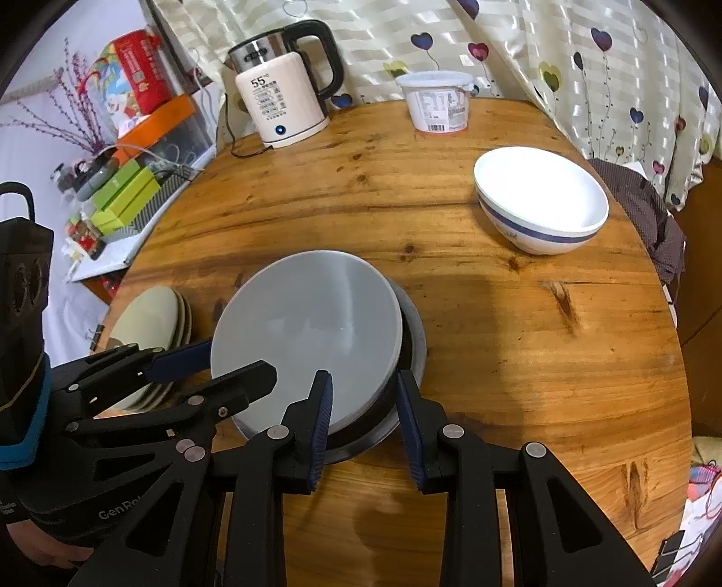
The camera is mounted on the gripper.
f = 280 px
If I'm looking through this camera, how far away is the spot at pixel (594, 267)? Write numbers in words. eighteen centimetres
the spot at pixel (484, 374) vs the spot at pixel (528, 145), which is further away the spot at pixel (528, 145)
What's the distance from my viewpoint to the stacked bowls at (312, 334)? Write numbers in words. eighteen centimetres
